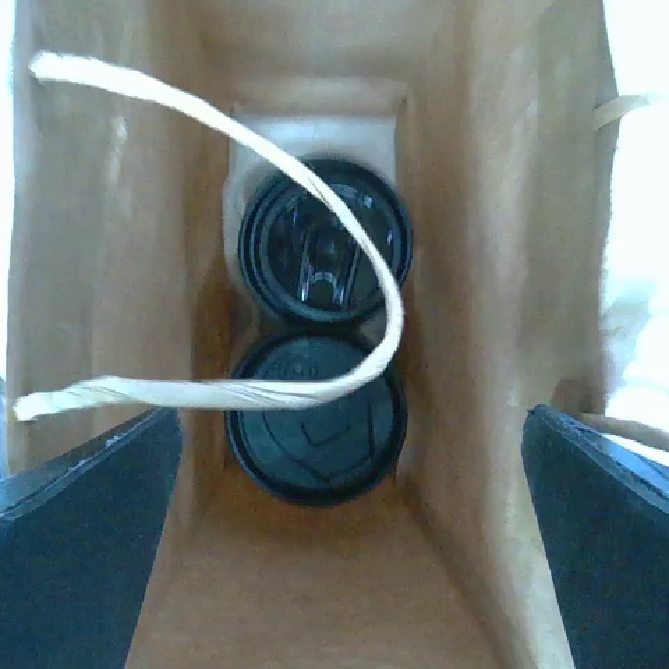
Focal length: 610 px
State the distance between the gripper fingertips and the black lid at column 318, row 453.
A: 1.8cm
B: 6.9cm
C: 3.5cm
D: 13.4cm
D
